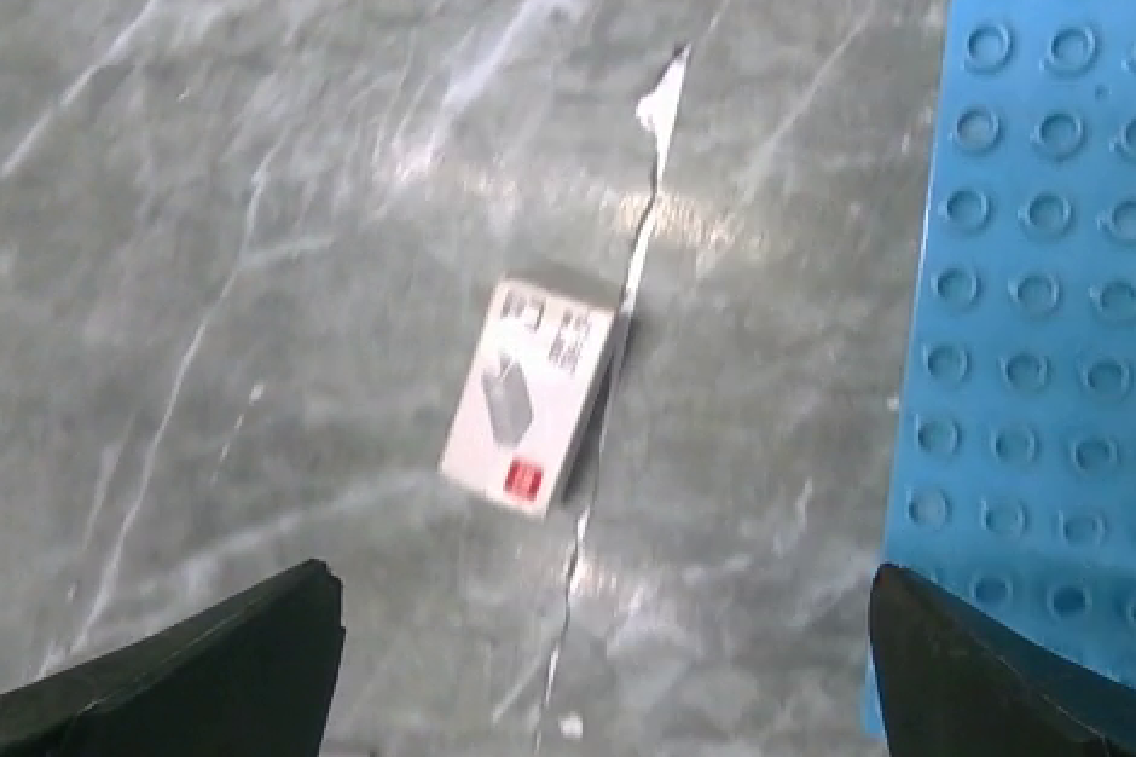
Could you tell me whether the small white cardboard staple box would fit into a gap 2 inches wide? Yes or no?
yes

